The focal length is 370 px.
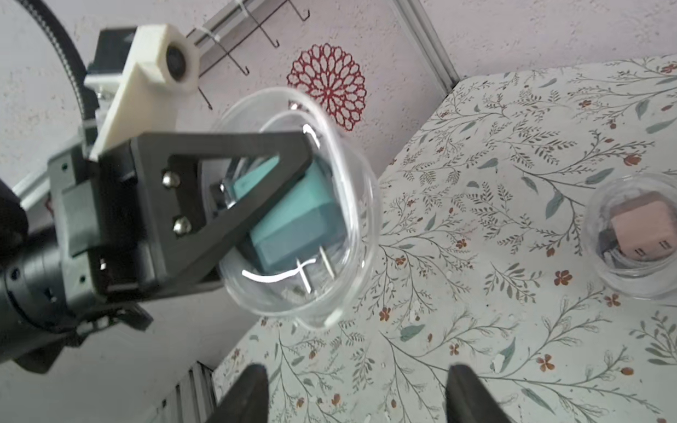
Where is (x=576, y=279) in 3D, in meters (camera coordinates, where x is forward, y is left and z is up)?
(0.341, -0.226, -0.059)

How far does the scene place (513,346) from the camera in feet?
1.125

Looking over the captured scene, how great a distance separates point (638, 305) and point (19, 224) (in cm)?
41.9

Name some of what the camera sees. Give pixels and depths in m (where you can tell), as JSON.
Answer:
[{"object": "pink charger", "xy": [641, 235], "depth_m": 0.298}, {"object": "clear oval case", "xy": [299, 221]}]

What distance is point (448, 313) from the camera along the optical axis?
1.351 ft

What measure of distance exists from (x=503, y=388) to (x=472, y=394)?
290mm

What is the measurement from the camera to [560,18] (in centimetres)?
52.8

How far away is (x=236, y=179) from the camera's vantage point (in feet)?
0.590

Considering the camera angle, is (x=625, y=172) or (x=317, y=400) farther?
(x=317, y=400)

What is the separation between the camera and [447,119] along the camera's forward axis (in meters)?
0.674

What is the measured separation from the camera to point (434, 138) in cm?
66.6

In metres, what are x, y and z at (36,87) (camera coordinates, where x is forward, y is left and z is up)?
(0.518, 0.416, 0.162)

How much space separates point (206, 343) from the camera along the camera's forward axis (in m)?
0.702

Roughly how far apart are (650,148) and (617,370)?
23.2 centimetres

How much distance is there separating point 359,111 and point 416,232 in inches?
12.22

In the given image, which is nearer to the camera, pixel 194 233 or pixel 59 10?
pixel 194 233

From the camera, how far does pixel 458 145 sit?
0.598 metres

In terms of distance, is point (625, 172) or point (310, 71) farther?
point (310, 71)
